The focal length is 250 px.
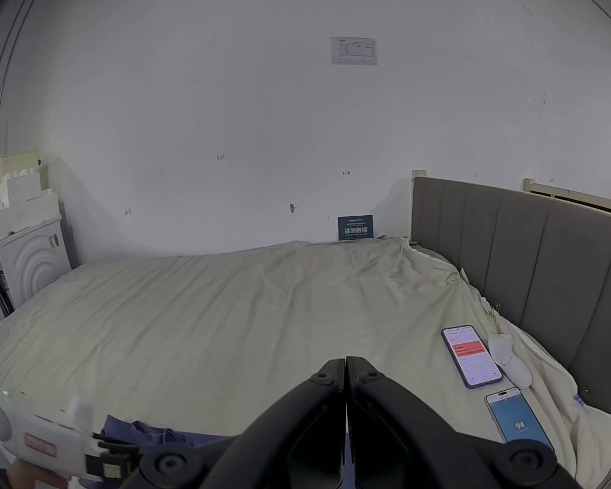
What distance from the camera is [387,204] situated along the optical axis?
1203 millimetres

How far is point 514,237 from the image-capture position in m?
0.413

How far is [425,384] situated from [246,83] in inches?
52.64

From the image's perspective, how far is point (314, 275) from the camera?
835mm

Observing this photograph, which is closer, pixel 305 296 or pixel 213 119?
pixel 305 296

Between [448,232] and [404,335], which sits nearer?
[404,335]

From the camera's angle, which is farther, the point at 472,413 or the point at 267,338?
the point at 267,338

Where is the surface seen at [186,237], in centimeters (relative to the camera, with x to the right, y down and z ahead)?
(-65.3, -3.8, 128.2)

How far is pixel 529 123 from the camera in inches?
38.89

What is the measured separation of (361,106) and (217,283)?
1.003 meters

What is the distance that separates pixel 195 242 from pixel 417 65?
148.0cm

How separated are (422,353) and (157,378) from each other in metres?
0.550

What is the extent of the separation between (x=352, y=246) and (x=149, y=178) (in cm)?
113.6

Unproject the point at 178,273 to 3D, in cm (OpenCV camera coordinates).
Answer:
(-54.1, 11.8, 97.9)

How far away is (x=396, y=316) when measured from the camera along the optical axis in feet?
1.793

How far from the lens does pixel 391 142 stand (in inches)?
43.74

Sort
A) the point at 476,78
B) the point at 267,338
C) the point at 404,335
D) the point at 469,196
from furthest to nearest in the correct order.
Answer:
the point at 476,78
the point at 469,196
the point at 267,338
the point at 404,335

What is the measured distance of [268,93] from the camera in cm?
106.5

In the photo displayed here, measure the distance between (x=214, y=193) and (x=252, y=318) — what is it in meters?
0.806

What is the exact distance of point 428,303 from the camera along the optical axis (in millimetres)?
566

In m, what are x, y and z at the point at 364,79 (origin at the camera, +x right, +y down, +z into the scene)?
(0.255, -0.807, 1.025)

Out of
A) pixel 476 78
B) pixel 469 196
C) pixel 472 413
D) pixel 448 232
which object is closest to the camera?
pixel 472 413

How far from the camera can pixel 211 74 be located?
1033 millimetres
